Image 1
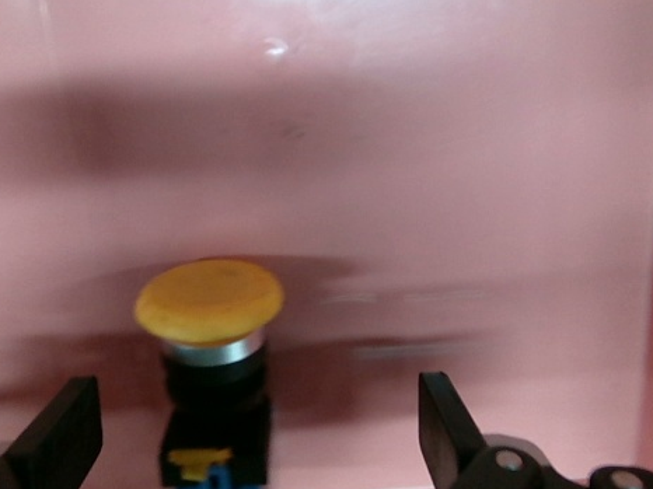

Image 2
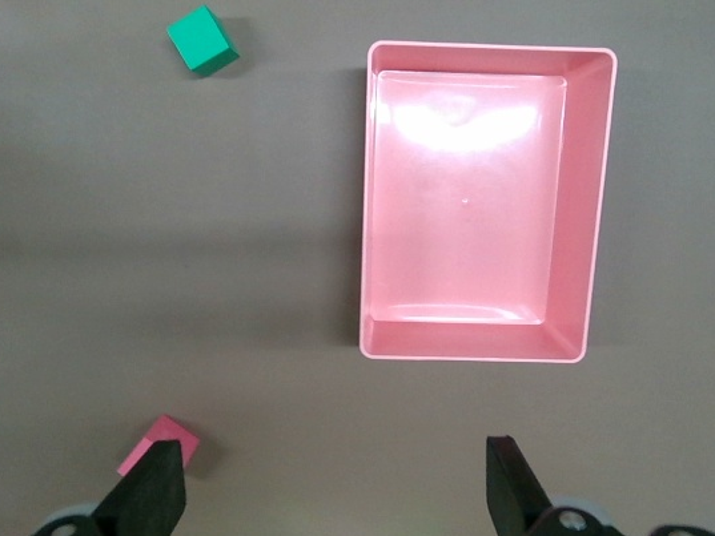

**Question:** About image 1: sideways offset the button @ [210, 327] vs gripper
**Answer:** 0.4 inches to the left

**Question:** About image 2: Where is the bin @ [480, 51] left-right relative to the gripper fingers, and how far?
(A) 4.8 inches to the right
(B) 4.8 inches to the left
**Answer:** A

